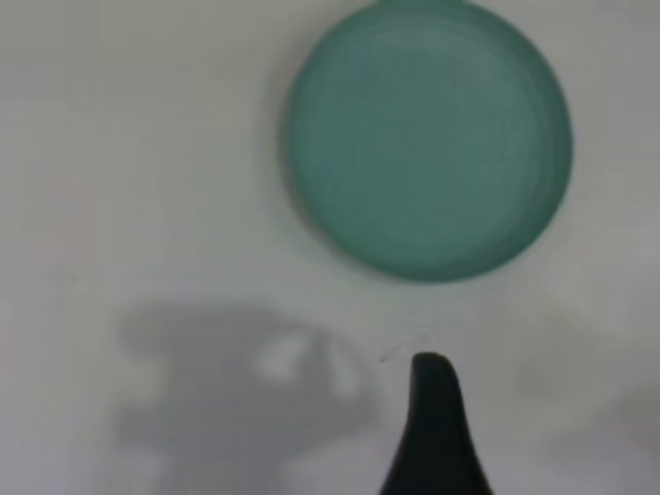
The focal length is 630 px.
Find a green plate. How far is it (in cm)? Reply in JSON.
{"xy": [429, 141], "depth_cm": 45.0}
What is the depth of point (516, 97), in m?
0.463
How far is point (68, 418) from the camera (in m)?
0.395
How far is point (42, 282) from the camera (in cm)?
40.4
